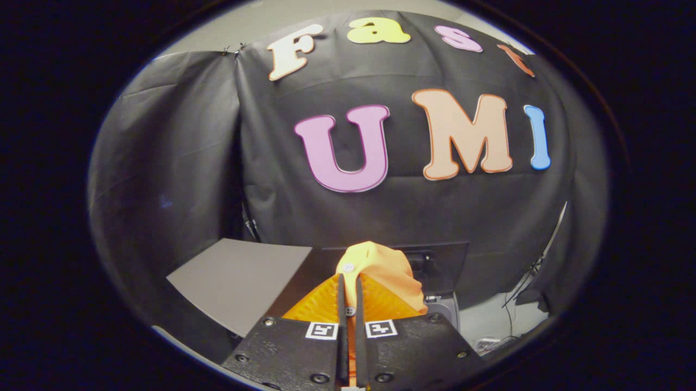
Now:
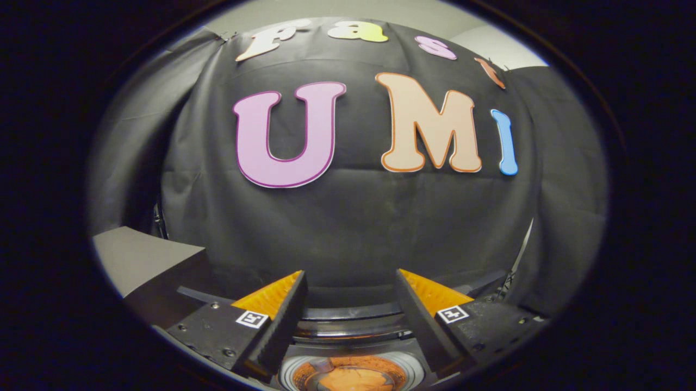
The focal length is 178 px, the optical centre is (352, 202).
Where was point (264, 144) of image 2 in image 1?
[332, 161]
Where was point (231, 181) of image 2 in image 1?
[308, 187]
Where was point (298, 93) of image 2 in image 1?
[349, 117]
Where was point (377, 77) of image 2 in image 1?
[413, 97]
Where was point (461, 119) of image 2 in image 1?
[493, 124]
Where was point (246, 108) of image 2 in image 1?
[307, 131]
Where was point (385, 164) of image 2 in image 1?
[426, 175]
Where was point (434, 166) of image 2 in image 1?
[467, 171]
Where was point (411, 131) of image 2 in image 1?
[447, 145]
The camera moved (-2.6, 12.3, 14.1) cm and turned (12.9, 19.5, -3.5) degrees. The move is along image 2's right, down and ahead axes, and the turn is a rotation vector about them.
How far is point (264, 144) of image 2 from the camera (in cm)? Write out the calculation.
Same point in image 1: (332, 161)
Lens distortion: too large to triangulate
Depth by eye: about 37.6 cm
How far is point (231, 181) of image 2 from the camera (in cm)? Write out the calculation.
Same point in image 1: (308, 187)
Lens distortion: too large to triangulate
Depth by eye: about 39.9 cm
